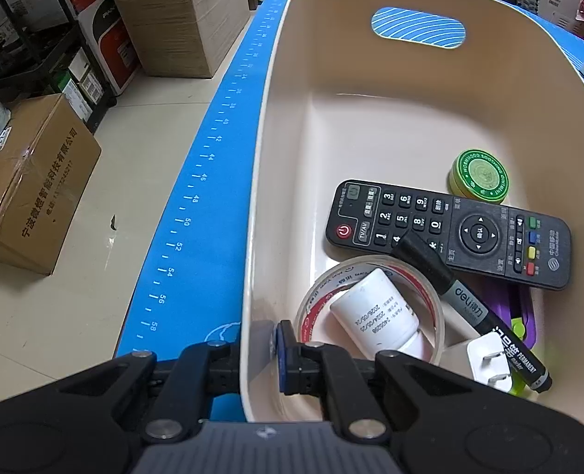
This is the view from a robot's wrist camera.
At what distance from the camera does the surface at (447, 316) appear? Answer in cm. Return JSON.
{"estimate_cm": 18.9}
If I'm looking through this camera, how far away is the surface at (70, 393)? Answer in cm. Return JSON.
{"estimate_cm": 6.3}
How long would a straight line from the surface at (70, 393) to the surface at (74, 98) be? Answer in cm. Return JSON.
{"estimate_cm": 97.6}
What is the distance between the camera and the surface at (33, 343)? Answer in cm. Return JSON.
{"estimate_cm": 62.7}
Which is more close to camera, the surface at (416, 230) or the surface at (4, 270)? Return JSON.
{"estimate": "surface at (416, 230)"}
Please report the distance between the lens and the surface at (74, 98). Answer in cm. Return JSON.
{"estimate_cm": 75.8}
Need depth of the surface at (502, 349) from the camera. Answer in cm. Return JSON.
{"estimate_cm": 15.6}
